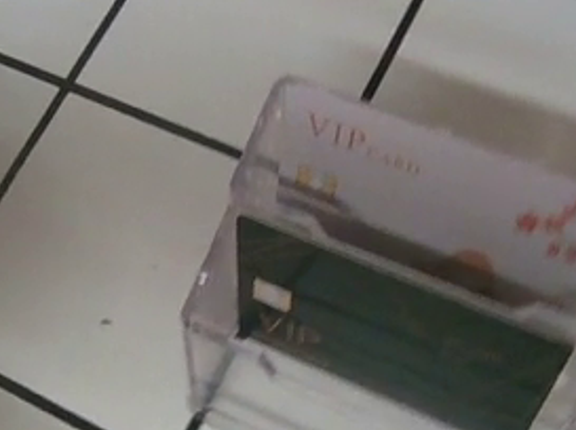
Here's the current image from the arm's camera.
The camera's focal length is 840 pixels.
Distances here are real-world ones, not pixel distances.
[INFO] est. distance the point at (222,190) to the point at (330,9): 8 cm.
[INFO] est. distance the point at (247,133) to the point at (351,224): 7 cm.
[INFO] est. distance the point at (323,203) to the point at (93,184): 9 cm.
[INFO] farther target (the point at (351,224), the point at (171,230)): The point at (171,230).
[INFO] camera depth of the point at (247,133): 28 cm.
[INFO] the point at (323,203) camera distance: 23 cm.
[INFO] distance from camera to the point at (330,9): 30 cm.
